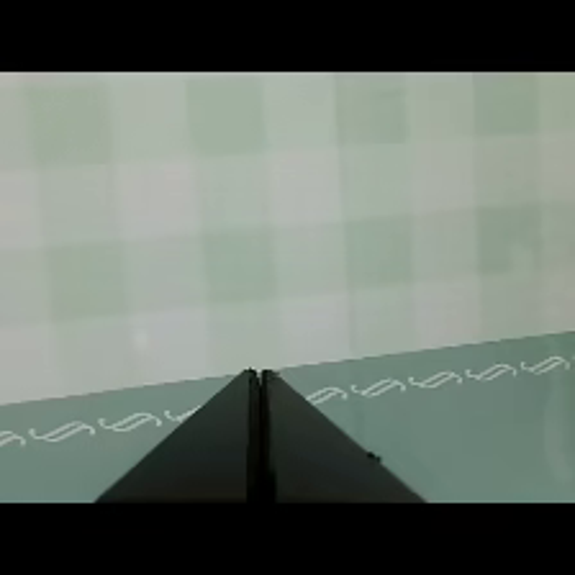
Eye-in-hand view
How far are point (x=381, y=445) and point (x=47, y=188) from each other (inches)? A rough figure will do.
about 9 inches
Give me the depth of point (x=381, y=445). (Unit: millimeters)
about 351 millimeters
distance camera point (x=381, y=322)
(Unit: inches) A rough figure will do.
about 13 inches
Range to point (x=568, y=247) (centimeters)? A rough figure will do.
about 35 centimeters
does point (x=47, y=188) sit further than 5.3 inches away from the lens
yes
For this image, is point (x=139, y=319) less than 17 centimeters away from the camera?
no
